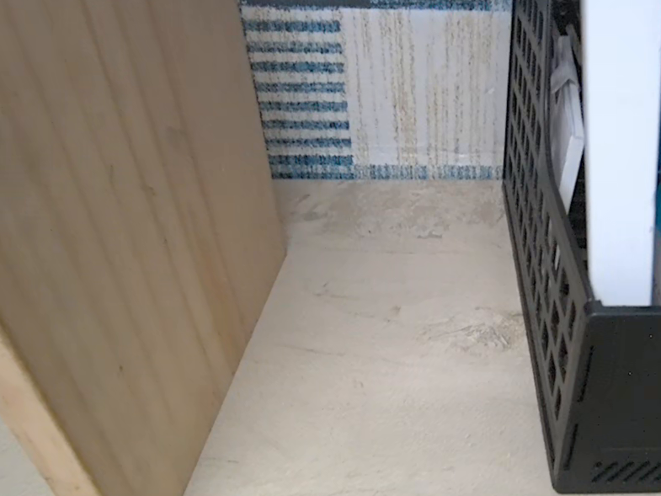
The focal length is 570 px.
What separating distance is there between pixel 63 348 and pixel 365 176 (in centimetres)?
34.2

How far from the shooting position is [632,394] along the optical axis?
17.9cm

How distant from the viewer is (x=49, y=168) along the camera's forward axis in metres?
0.182

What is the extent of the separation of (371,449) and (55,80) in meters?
0.166

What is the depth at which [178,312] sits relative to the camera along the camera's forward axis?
246 millimetres

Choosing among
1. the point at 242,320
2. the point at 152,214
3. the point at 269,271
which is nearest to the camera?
the point at 152,214

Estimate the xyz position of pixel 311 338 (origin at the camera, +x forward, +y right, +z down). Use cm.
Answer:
(31.4, -0.8, 4.7)

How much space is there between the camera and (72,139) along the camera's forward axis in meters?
0.192

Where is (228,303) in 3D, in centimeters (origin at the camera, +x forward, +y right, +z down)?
(29.0, -4.5, 2.6)

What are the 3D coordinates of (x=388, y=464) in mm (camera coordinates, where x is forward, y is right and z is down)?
(240, 25, 88)

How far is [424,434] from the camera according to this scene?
9.88 inches

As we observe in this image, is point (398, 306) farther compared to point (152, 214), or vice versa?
point (398, 306)

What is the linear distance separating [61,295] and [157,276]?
0.049 meters

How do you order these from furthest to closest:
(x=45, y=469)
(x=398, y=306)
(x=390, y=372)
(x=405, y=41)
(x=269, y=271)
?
1. (x=405, y=41)
2. (x=269, y=271)
3. (x=398, y=306)
4. (x=390, y=372)
5. (x=45, y=469)

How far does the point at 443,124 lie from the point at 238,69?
0.676 ft

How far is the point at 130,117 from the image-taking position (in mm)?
219

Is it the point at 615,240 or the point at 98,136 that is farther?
the point at 98,136

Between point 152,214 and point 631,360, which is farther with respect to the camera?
point 152,214

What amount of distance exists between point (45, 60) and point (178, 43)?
0.255 ft

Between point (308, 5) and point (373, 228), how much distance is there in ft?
0.530

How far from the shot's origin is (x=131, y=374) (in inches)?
8.43

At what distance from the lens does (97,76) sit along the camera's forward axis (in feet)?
0.667

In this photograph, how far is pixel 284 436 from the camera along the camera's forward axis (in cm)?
26.2
